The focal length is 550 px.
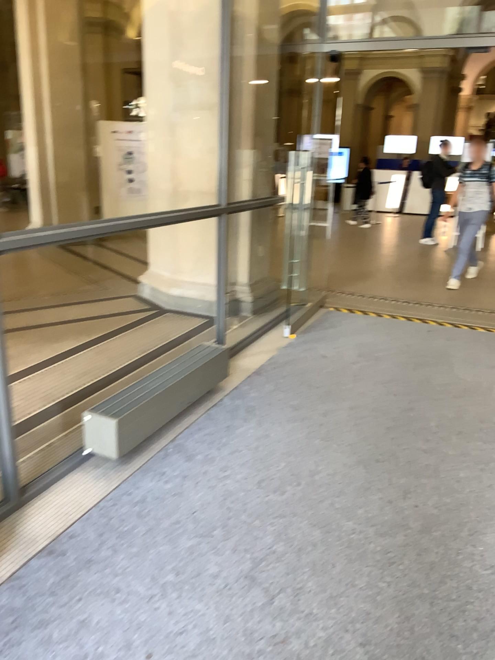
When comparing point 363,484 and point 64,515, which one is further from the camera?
point 363,484

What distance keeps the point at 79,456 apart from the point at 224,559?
3.29ft

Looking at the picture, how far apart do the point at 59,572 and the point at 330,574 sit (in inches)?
39.7

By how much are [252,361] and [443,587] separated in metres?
2.42

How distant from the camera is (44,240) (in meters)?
2.33

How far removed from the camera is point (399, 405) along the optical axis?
3.53 metres

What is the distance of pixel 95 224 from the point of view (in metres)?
2.60

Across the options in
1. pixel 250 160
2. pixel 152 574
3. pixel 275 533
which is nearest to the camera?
pixel 152 574

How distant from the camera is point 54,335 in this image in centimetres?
458

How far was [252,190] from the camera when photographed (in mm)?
4723

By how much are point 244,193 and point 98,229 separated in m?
2.27

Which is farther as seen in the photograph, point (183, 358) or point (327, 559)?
point (183, 358)

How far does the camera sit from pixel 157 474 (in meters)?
2.68

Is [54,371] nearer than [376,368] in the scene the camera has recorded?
Yes

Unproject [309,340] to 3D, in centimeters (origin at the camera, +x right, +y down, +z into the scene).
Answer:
(52, 10, 470)

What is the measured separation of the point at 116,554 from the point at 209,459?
0.79 m

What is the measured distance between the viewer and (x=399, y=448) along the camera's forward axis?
2990 mm

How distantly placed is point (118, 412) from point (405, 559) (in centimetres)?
146

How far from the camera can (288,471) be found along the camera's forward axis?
274 centimetres

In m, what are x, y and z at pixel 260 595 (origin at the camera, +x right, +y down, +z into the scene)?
(0.04, 0.95, 1.96)

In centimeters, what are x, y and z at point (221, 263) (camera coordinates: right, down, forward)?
(-19, -47, 400)

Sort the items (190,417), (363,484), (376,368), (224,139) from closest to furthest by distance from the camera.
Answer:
1. (363,484)
2. (190,417)
3. (224,139)
4. (376,368)

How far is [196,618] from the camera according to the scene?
186 centimetres
